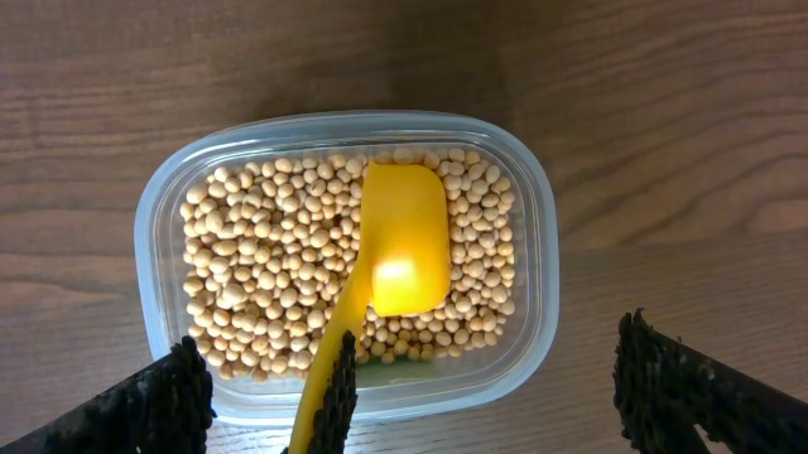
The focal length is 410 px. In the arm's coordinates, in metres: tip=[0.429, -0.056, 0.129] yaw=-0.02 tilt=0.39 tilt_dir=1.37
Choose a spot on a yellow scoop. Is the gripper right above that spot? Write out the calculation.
Yellow scoop: at (399, 275)
Where the gripper would land: (388, 309)
Gap right in the image ≈ 0.004 m
Gap up in the image ≈ 0.013 m
Image right, in the arm's axes = (cos(yaw), sin(yaw)) = (cos(-0.02), sin(-0.02)) = (1.000, -0.020)
Image up, in the arm's axes = (-sin(yaw), cos(yaw)) = (0.020, 1.000)
Move = gap right * image right + gap up * image up = 0.004 * (1.000, -0.020) + 0.013 * (0.020, 1.000) = (0.004, 0.013) m
New position = tip + move = (0.429, -0.056) + (0.004, 0.013) = (0.433, -0.043) m
Length of the move = sqrt(0.004^2 + 0.013^2) = 0.014 m
Lined up (within 0.02 m)? 0.014 < 0.02, so yes
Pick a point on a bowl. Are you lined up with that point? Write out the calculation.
Bowl: at (408, 390)
Where the gripper would land: (388, 309)
Gap right in the image ≈ 0.008 m
Gap up in the image ≈ -0.036 m
Image right, in the arm's axes = (cos(yaw), sin(yaw)) = (cos(-0.02), sin(-0.02)) = (1.000, -0.020)
Image up, in the arm's axes = (-sin(yaw), cos(yaw)) = (0.020, 1.000)
Move = gap right * image right + gap up * image up = 0.008 * (1.000, -0.020) + (-0.036) * (0.020, 1.000) = (0.007, -0.036) m
New position = tip + move = (0.429, -0.056) + (0.007, -0.036) = (0.436, -0.092) m
Length of the move = sqrt(0.007^2 + (-0.036)^2) = 0.037 m
Lined up (within 0.02 m)? 0.037 >= 0.02, so no
